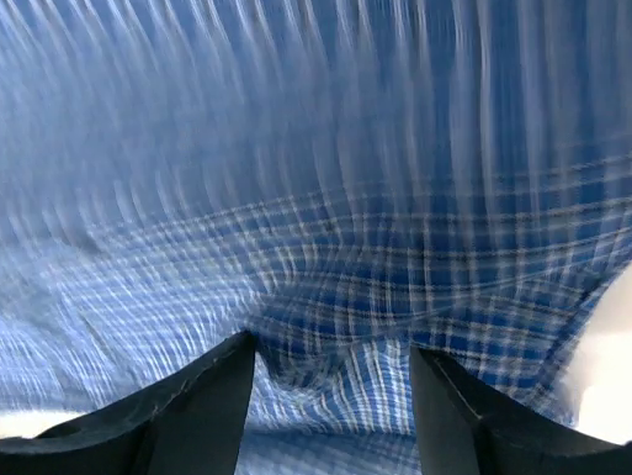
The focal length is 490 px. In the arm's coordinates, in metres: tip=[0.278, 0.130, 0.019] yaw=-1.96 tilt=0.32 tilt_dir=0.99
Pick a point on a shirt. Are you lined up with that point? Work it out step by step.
Shirt: at (350, 174)
Going straight down, the gripper lands at: (329, 344)
Offset right in the image ≈ 0.005 m
Offset up in the image ≈ 0.057 m
Image right, in the arm's axes = (cos(yaw), sin(yaw)) = (cos(-1.96), sin(-1.96)) = (-0.379, -0.925)
Image up, in the arm's axes = (-sin(yaw), cos(yaw)) = (0.925, -0.379)
Move = offset right × image right + offset up × image up = 0.005 × (-0.379, -0.925) + 0.057 × (0.925, -0.379) = (0.051, -0.026) m
Target = tip + move = (0.278, 0.130) + (0.051, -0.026) = (0.329, 0.104) m
Length of the move = √(0.051² + (-0.026)²) = 0.057 m
Lined up (within 0.02 m)? 0.057 ≥ 0.02, so no
